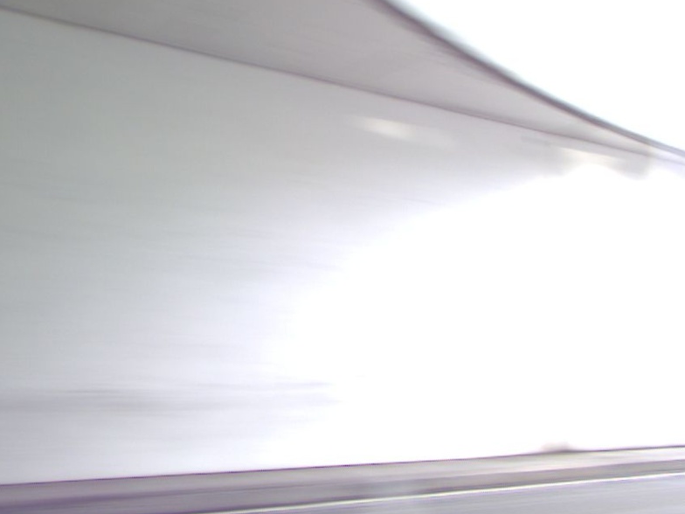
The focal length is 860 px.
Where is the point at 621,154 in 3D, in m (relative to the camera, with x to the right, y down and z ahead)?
(4.60, -1.60, 15.41)

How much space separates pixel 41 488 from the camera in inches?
292

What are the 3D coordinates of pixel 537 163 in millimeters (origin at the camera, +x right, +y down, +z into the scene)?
(2940, -1345, 13991)

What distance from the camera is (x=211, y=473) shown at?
852 cm

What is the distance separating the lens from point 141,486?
26.2 feet

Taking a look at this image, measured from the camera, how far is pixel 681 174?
645 inches

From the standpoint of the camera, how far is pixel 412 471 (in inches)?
393

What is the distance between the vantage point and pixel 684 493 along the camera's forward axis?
9.38 m

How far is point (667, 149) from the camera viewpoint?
16205 mm

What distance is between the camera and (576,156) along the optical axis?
573 inches

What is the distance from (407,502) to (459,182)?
5.91 meters

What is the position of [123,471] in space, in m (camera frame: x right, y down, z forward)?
(-2.14, 2.00, 8.04)

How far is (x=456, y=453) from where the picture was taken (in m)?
10.6
